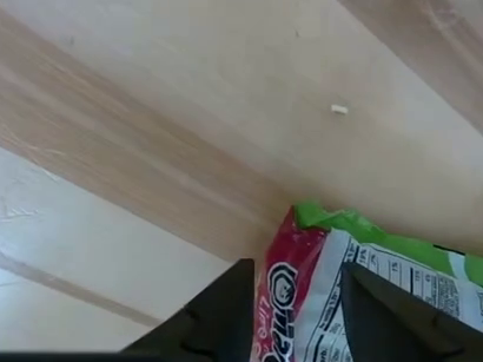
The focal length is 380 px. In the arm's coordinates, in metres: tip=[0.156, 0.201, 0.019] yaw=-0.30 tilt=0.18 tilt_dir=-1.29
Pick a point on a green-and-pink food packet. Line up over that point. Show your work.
Green-and-pink food packet: at (330, 335)
Spot straight below the gripper: (299, 269)
Error right in the image ~ 0.010 m
Error up in the image ~ -0.021 m
Image right, in the arm's axes = (cos(yaw), sin(yaw)) = (cos(-0.30), sin(-0.30)) = (0.955, -0.296)
Image up, in the arm's axes = (-sin(yaw), cos(yaw)) = (0.296, 0.955)
Move = error right * image right + error up * image up = 0.010 * (0.955, -0.296) + (-0.021) * (0.296, 0.955) = (0.003, -0.023) m
New position = tip + move = (0.156, 0.201) + (0.003, -0.023) = (0.159, 0.178) m
Distance to move = sqrt(0.003**2 + (-0.023)**2) = 0.023 m
Lined up before moving (within 0.02 m)? 0.023 >= 0.02, so no
